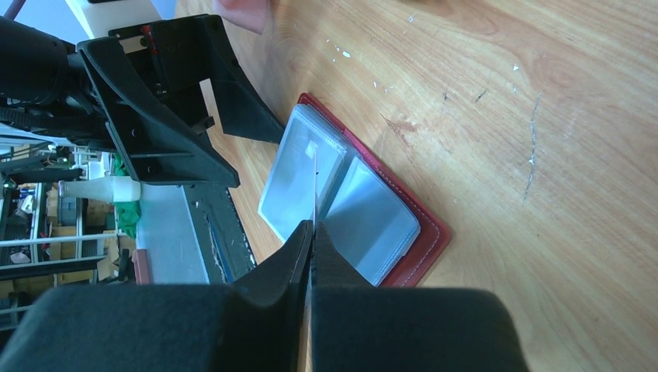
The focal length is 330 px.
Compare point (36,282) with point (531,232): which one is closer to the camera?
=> point (531,232)
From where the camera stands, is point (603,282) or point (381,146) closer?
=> point (603,282)
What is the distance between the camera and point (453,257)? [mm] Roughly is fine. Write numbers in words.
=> one hundred sixty millimetres
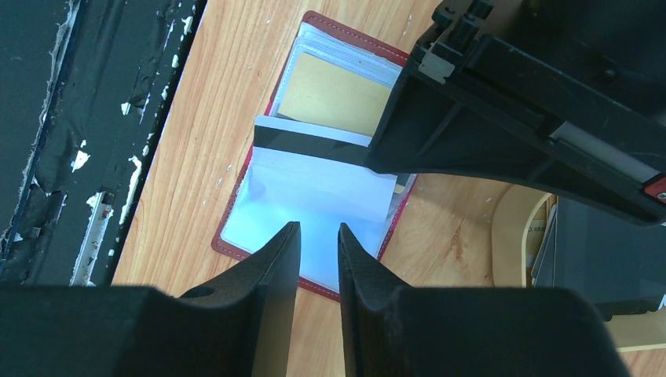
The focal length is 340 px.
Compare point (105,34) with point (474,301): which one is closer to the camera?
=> point (474,301)
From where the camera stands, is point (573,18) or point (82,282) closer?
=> point (573,18)
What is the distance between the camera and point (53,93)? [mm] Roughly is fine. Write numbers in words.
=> two hundred four millimetres
